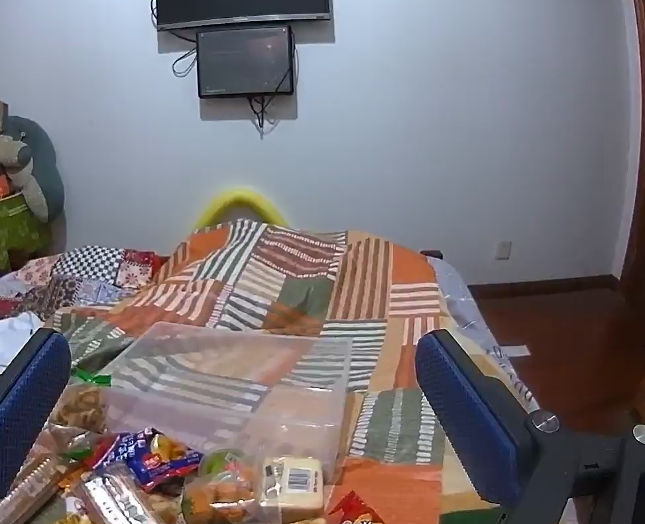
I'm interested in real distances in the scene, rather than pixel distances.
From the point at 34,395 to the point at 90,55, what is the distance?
1947 millimetres

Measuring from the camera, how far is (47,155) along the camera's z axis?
1.539 meters

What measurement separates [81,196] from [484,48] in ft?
6.623

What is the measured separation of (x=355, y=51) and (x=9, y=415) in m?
1.756

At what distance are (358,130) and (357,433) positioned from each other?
57.81 inches

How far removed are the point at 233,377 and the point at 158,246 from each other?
4.818 feet

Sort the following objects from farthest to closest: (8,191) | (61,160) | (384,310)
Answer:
(61,160), (8,191), (384,310)

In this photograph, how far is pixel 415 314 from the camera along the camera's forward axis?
0.779 m

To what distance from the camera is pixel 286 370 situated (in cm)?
50.4

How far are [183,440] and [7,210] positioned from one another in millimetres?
1588

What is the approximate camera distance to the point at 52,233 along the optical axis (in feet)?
5.701

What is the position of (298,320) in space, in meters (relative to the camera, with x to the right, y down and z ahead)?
(-0.044, 0.114, 0.790)

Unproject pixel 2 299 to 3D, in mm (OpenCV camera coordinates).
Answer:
(-913, 135, 926)

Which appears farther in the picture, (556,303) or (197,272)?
(556,303)

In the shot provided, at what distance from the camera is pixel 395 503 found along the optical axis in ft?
1.051

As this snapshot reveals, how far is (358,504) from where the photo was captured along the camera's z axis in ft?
0.983

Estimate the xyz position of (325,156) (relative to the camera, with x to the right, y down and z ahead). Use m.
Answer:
(0.021, -0.448, 1.712)

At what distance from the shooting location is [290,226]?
5.952 feet

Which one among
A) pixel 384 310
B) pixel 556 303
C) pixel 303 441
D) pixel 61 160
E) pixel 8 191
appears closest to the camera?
pixel 303 441

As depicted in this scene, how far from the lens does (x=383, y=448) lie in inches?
15.66

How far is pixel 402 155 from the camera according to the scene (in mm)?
1729

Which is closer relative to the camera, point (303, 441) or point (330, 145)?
point (303, 441)
